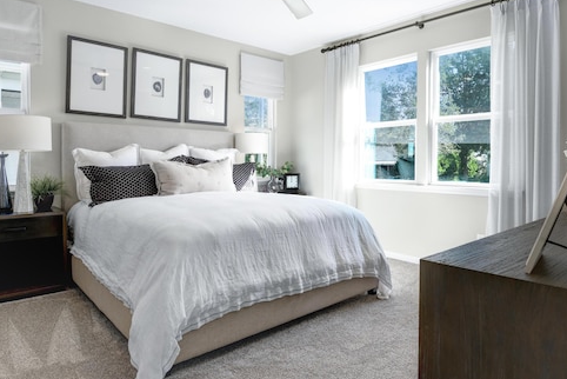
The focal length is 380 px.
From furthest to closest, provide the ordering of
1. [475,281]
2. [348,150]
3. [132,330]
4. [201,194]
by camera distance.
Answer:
[348,150], [201,194], [132,330], [475,281]

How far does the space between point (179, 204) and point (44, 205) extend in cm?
138

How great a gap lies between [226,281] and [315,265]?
27.0 inches

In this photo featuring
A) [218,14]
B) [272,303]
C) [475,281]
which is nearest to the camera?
[475,281]

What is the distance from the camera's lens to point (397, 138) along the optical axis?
14.4ft

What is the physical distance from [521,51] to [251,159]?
325 centimetres

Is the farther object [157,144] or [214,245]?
[157,144]

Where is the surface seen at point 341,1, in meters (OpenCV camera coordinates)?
(0.56, -1.82, 3.59)

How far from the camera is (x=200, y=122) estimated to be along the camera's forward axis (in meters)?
4.57

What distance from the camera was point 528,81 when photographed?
3143 millimetres

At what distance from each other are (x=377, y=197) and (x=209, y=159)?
1980mm

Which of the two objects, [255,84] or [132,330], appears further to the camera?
[255,84]

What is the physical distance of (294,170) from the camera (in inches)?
216

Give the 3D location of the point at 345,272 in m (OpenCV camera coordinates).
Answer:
(0.44, 0.59, 2.78)

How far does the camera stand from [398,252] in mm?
4317

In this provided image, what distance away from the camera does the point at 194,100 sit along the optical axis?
4.49 m

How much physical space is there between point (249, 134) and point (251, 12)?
140 centimetres

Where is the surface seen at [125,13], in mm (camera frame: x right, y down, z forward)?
(-1652, -1840, 3922)

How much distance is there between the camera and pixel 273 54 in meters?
5.28

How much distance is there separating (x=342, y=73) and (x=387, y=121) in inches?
33.0

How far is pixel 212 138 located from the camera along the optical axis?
4533mm

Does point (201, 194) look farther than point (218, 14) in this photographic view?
No

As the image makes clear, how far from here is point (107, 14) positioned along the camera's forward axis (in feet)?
12.5
